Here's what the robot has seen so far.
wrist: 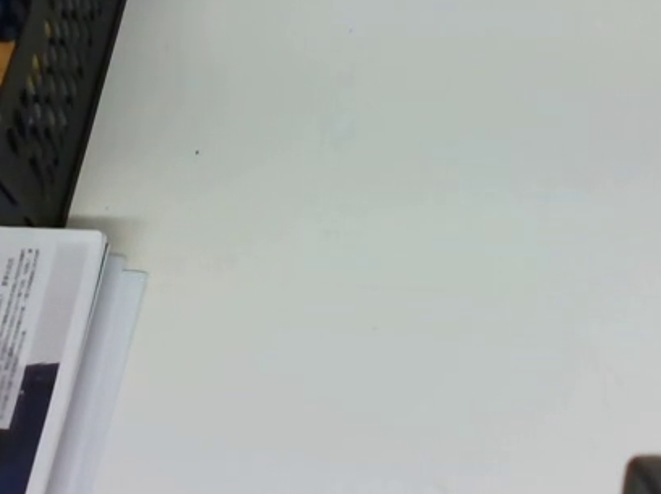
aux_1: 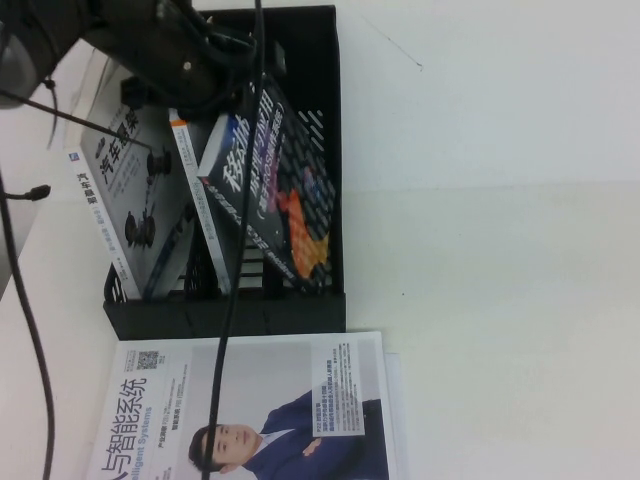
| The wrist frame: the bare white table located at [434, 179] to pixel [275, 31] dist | 0.15 m |
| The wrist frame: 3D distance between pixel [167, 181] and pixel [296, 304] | 0.12 m |
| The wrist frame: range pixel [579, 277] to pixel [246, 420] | 0.19 m |
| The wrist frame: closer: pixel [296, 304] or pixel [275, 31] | Pixel [296, 304] |
